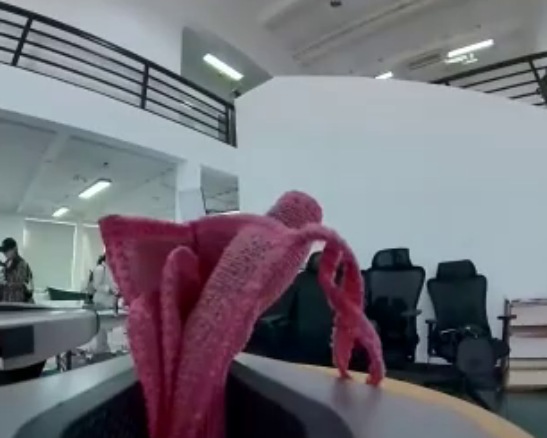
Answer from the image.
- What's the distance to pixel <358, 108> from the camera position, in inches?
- about 113.9in
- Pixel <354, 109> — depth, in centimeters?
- about 290.4cm
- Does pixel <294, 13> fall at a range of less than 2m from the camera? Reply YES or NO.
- NO
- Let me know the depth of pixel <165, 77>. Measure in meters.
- about 3.093m
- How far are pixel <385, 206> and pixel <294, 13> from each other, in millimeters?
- about 4174mm
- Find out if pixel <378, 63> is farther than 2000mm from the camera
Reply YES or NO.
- YES
